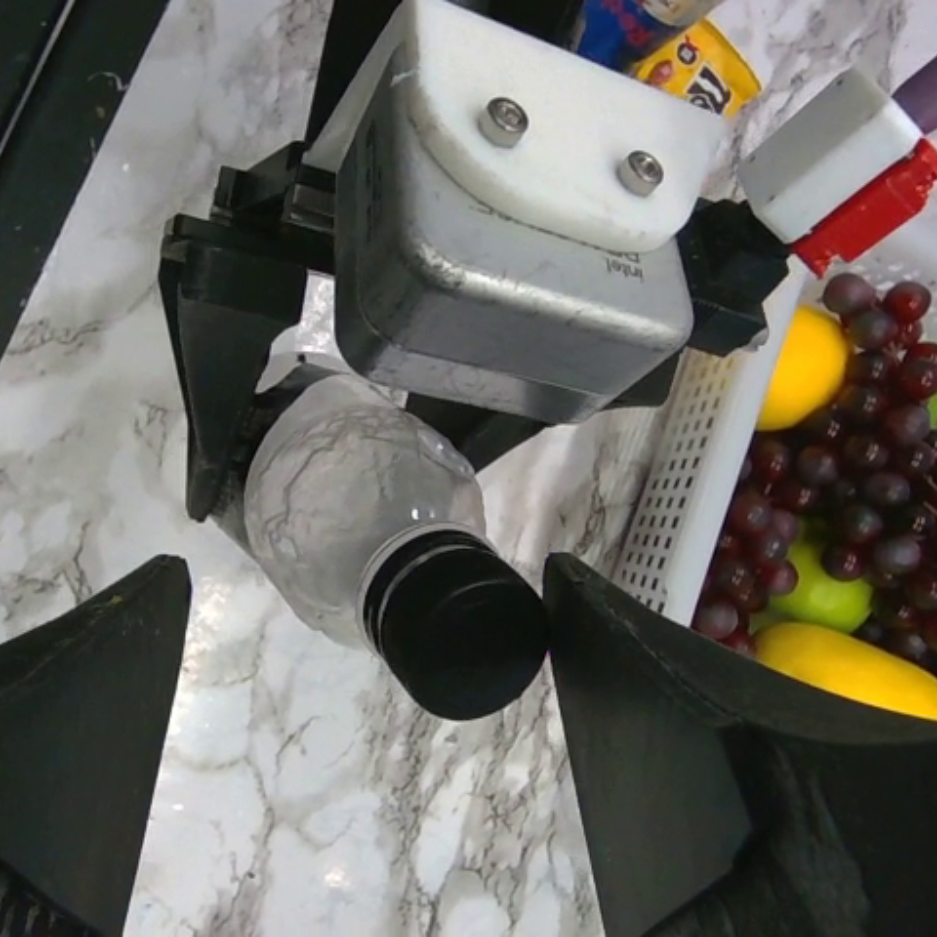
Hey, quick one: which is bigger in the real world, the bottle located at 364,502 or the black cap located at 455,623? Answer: The bottle.
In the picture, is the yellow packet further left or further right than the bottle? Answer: Right.
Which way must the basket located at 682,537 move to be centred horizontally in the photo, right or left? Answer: Left.
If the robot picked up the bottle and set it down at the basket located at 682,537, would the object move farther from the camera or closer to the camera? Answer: Farther.
